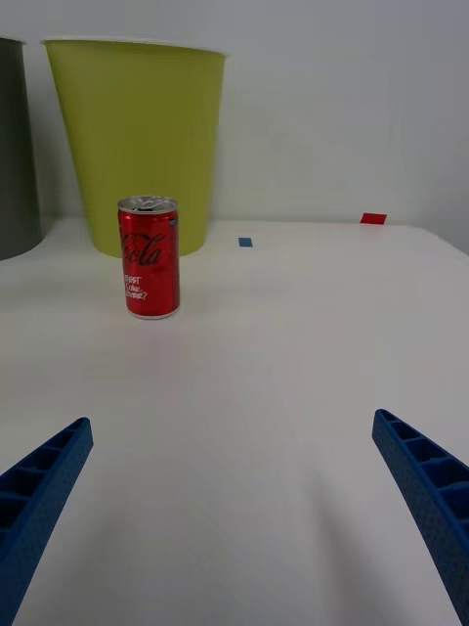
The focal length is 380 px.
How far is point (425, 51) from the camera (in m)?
0.541
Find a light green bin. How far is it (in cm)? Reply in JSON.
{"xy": [136, 142], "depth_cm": 40.5}
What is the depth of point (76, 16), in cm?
48.2
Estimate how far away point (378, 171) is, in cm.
63.2
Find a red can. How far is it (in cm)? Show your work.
Location: (149, 257)
Edge pixels: (147, 196), (149, 317)
Apparent span = √((149 − 147)² + (317 − 196)²) = 121 px
Physical span ≈ 11.0 cm
Depth = focal length × physical span / apparent span = 380 × 11.0 / 121 = 34.5 cm
